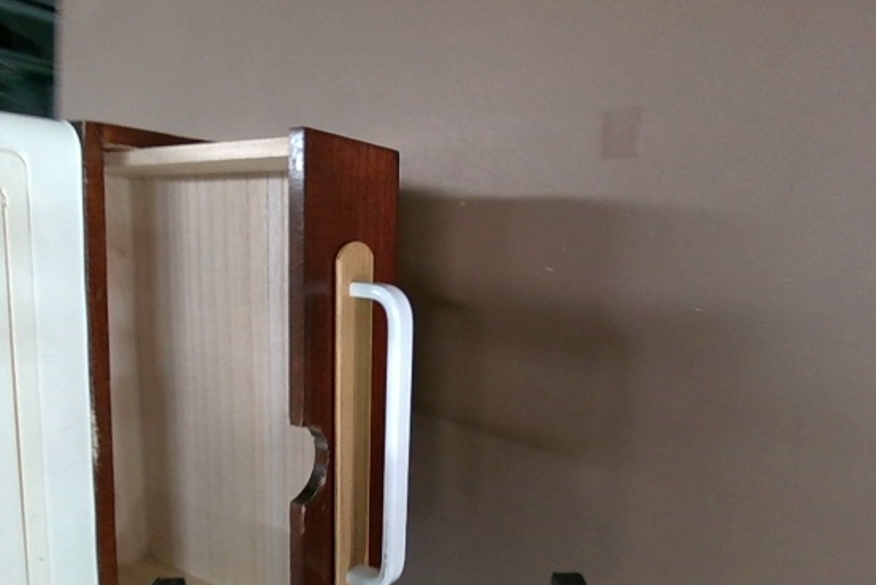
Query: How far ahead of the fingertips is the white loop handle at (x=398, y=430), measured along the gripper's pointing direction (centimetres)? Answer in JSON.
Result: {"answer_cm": 15.4}
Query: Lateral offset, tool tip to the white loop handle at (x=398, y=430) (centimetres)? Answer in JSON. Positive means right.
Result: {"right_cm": 0.7}
